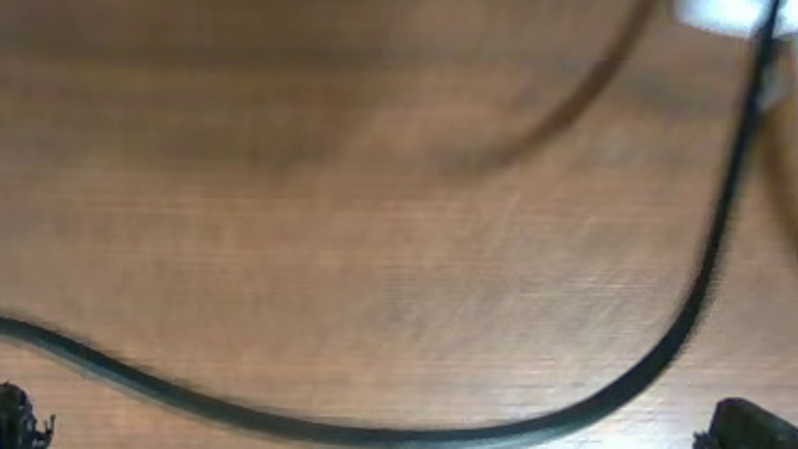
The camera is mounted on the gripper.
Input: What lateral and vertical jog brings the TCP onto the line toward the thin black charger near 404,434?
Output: I'd say 0.008 m to the right and 0.076 m down.
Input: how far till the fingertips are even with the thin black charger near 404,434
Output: Around 0.074 m forward.
